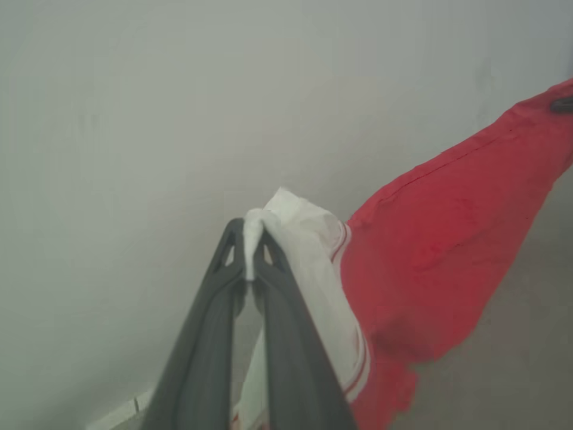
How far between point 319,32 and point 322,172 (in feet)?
0.644

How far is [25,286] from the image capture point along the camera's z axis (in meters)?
0.347

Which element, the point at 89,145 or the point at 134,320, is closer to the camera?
the point at 89,145

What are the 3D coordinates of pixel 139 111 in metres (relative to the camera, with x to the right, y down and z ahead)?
(-0.168, -0.119, 0.318)

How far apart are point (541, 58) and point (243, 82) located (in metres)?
0.629

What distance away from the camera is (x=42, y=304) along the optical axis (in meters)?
0.367

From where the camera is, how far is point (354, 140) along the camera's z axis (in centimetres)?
47.2

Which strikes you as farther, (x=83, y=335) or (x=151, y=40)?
(x=83, y=335)

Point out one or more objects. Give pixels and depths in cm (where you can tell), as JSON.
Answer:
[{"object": "garment", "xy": [435, 239]}, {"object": "pale wall", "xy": [89, 119], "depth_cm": 29.8}]

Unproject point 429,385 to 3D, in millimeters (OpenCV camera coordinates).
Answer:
(123, 148, 263)

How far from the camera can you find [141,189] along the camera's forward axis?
35.8 centimetres

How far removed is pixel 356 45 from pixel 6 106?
0.422 metres

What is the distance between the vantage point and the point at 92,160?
31.9cm

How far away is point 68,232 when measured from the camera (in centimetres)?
34.1

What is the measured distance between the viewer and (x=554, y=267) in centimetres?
35.1

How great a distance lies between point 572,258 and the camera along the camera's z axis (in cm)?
35.8

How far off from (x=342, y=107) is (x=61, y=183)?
0.384m

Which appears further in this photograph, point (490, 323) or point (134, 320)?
point (134, 320)
